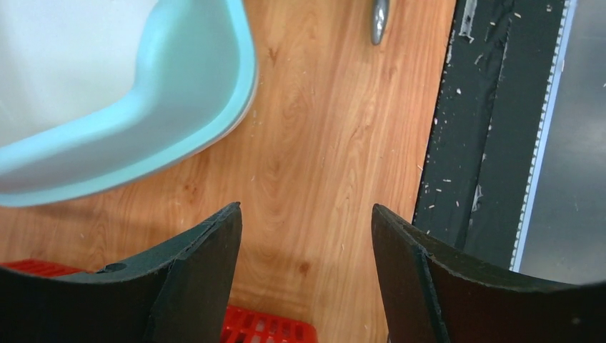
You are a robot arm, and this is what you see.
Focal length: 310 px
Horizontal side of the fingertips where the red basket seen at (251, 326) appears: left
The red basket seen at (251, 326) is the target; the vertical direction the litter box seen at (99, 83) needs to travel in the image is down.
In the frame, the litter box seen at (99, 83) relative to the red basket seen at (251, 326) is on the left.
